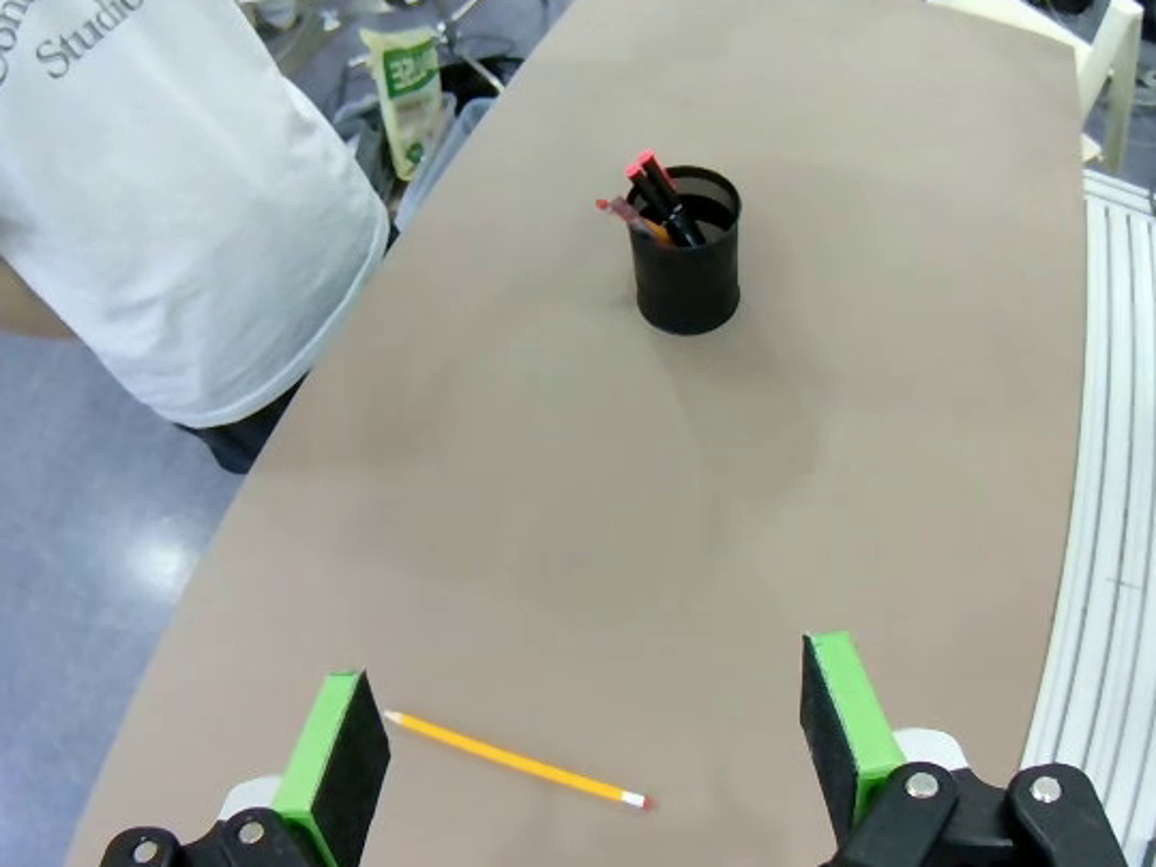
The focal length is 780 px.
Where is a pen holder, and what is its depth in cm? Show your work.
Location: (687, 284)
Edges: (633, 248), (736, 251)
Size in the image = √((736 - 633)² + (251 - 248)²) = 103 px
Real size ≈ 7.3 cm
Distance from the camera = focal length · real size / size in the image = 780 · 7.3 / 103 = 55.3 cm
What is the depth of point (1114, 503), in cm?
60.0
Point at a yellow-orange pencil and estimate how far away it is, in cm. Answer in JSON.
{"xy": [406, 719], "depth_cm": 48.3}
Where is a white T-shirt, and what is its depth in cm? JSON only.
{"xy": [95, 123], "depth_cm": 50.1}
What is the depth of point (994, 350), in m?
0.544
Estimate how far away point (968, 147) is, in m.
0.645
